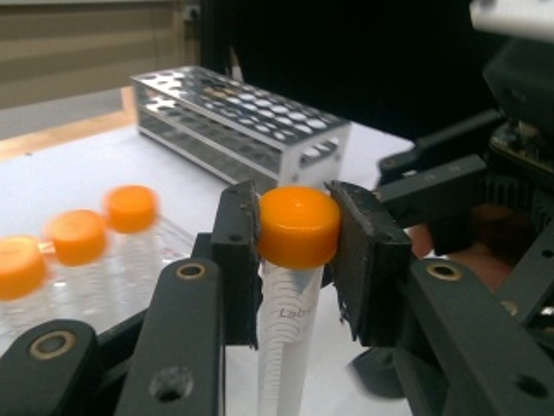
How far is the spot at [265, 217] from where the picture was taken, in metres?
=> about 0.097 m
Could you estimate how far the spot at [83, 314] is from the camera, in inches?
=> about 5.8 in
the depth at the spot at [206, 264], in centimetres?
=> about 7.4 cm
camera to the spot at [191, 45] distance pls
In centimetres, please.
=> about 180.8 cm
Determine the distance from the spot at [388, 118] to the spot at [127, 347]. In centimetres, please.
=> about 118.5 cm
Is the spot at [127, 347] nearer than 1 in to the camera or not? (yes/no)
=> no
